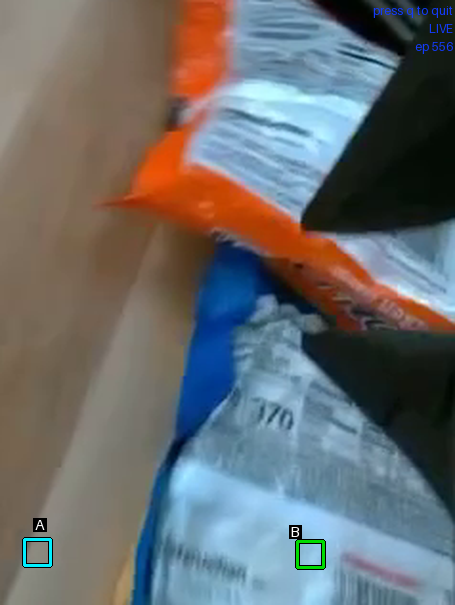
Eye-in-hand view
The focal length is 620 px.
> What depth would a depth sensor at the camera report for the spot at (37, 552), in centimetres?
approx. 13.2 centimetres
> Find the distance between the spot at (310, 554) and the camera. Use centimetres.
approx. 14.4 centimetres
